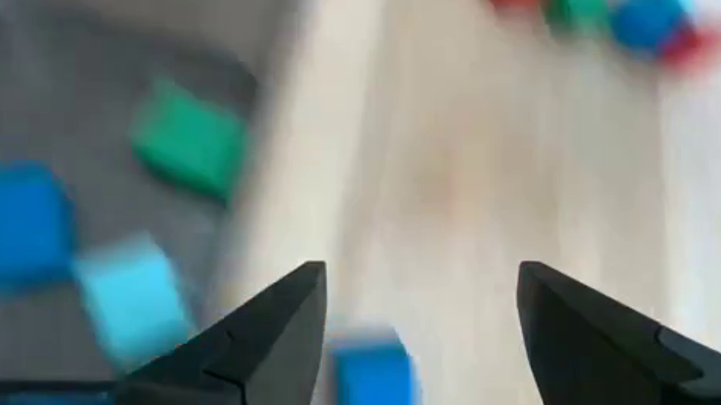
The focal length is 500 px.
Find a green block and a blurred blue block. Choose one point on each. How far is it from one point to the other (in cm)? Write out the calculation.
Green block: pixel (189, 140), depth ~ 21.0 cm
Blurred blue block: pixel (375, 384), depth ~ 19.9 cm
Gap across the image ~ 12.6 cm
Depth gap = 21.0 - 19.9 = 1.1 cm
Distance = sqrt(gap across the image**2 + depth gap**2) = sqrt(12.6**2 + 1.1**2) = 12.6 cm
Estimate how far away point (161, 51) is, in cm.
23.3
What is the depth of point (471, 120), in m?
0.28
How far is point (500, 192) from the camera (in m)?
0.27
